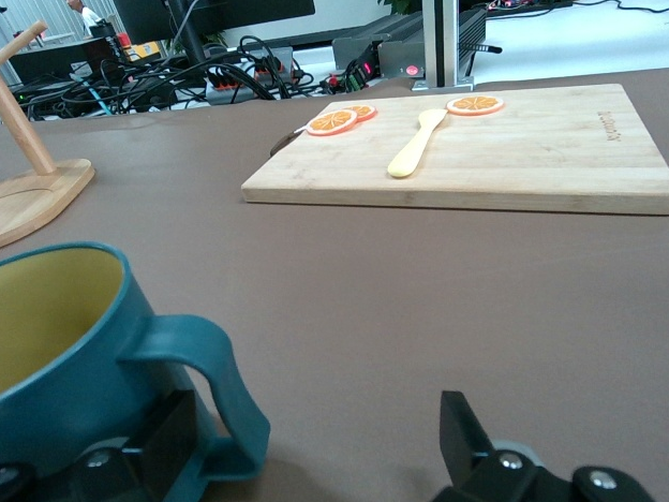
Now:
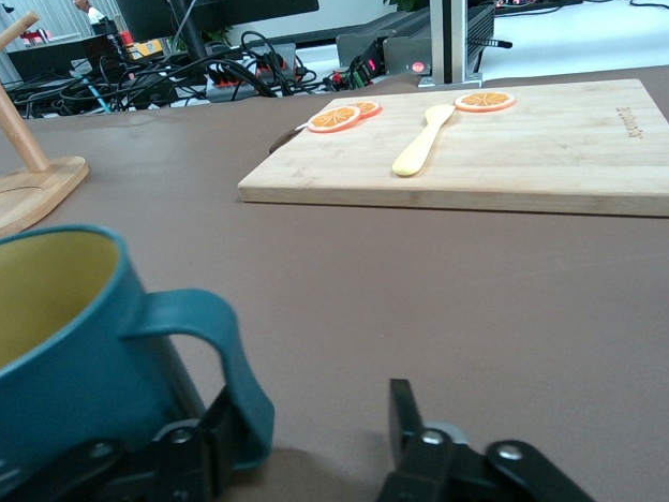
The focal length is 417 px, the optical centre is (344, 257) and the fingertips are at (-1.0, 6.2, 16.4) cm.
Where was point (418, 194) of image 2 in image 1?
[412, 194]
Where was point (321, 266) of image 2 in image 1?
[321, 263]
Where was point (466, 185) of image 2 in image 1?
[457, 185]
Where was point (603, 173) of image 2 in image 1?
[582, 174]
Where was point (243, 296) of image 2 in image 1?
[248, 292]
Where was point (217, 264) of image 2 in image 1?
[222, 262]
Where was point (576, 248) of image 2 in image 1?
[558, 244]
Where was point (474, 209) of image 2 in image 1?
[465, 208]
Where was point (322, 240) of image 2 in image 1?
[322, 238]
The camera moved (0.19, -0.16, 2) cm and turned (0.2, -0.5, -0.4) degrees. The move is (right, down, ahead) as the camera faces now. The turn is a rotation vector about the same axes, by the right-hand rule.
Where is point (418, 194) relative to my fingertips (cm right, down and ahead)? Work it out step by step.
Same point in image 1: (412, 194)
Lens distortion: small
Without the rotation = (412, 194) rotated by (-0.2, 0.5, 0.4) degrees = (416, 196)
Parallax in x = 416 − 418 = -2 px, too small to triangulate
Estimated depth ≈ 29.9 cm
Right of the camera = (x − centre x) × depth ÷ focal length = (418 − 344) × 29.9 ÷ 417 = 5.3 cm
Down from the camera = (y − centre y) × depth ÷ focal length = (194 − 257) × 29.9 ÷ 417 = -4.5 cm
Offset = (right, down, depth) − fingertips = (5.3, -4.5, 29.9) − (-1.0, 6.2, 16.4) = (6.3, -10.7, 13.5) cm
If I closed now, would that point be between the fingertips? no
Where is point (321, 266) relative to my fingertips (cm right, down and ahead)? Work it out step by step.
Same point in image 1: (321, 263)
Lens distortion: small
Without the rotation = (321, 263) rotated by (-0.2, 0.5, 0.4) degrees = (325, 264)
Parallax in x = 325 − 321 = 4 px, too small to triangulate
Estimated depth ≈ 26.6 cm
Right of the camera = (x − centre x) × depth ÷ focal length = (321 − 344) × 26.6 ÷ 417 = -1.5 cm
Down from the camera = (y − centre y) × depth ÷ focal length = (266 − 257) × 26.6 ÷ 417 = 0.6 cm
Offset = (right, down, depth) − fingertips = (-1.5, 0.6, 26.6) − (-1.0, 6.2, 16.4) = (-0.5, -5.6, 10.2) cm
If I closed now, would that point be between the fingertips? no
